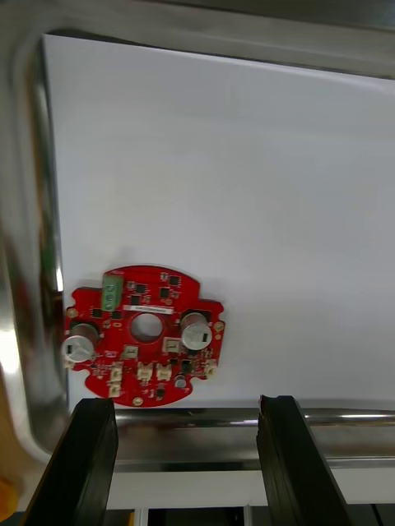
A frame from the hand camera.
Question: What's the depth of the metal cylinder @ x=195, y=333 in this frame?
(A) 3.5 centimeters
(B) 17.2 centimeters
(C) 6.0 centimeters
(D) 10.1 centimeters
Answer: (B) 17.2 centimeters

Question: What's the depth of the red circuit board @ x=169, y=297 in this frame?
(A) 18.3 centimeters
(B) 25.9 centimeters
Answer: (A) 18.3 centimeters

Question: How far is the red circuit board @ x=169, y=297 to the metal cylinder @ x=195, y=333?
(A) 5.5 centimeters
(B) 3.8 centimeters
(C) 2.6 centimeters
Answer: (C) 2.6 centimeters

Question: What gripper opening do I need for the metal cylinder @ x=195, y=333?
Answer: 1.5 centimeters

